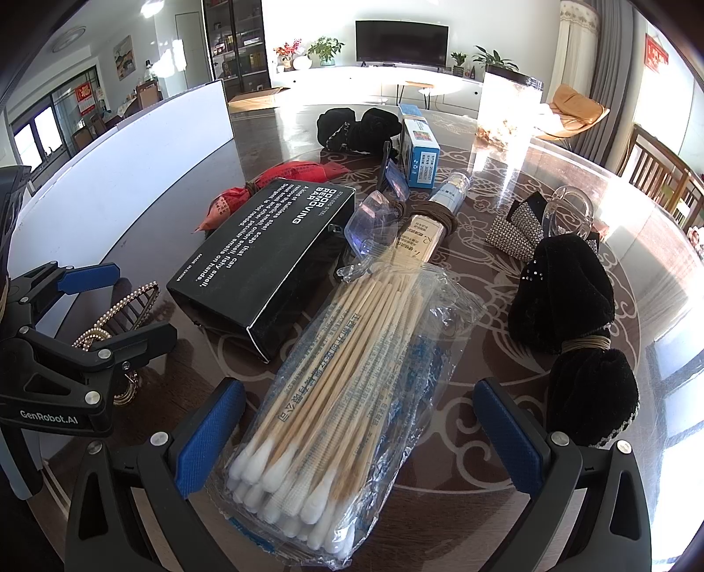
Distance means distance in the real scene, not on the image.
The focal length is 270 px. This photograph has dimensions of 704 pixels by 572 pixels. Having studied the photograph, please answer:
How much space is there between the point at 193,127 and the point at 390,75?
2476 mm

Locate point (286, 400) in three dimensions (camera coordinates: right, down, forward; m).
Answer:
(-0.023, 0.034, 0.084)

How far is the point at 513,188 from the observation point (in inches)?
8.42

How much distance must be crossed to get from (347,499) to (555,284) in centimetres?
11.5

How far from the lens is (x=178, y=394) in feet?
0.350

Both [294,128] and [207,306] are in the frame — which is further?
[294,128]

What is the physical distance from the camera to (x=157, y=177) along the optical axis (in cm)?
21.1

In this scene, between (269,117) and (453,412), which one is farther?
(269,117)

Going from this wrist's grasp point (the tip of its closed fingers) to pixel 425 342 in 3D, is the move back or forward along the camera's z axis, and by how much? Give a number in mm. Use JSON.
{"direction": "back", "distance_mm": 33}

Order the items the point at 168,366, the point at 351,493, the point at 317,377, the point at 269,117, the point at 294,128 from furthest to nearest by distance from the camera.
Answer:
1. the point at 269,117
2. the point at 294,128
3. the point at 168,366
4. the point at 317,377
5. the point at 351,493

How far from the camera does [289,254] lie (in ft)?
0.364

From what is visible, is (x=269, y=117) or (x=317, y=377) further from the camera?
(x=269, y=117)

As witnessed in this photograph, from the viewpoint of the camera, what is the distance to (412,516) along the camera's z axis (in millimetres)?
78

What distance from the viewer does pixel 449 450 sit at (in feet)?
0.305

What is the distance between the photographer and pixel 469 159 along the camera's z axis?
246mm

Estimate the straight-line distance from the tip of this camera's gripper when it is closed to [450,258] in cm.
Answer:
8.7

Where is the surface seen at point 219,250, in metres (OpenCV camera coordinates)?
(-0.064, -0.023, 0.114)

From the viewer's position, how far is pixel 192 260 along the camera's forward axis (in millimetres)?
111

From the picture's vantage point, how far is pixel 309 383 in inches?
3.46

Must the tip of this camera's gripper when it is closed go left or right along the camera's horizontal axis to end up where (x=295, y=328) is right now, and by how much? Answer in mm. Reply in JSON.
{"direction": "left", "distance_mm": 30}

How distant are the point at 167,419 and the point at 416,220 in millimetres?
173

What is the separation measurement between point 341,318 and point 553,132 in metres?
1.825

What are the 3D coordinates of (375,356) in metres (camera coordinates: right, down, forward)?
(0.007, 0.020, 0.093)

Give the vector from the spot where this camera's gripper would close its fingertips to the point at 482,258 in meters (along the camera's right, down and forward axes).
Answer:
(0.078, -0.062, 0.026)

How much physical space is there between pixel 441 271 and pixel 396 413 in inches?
2.75

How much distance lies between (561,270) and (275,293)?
0.122 metres

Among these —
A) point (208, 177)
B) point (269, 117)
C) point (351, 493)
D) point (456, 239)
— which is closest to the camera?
point (351, 493)
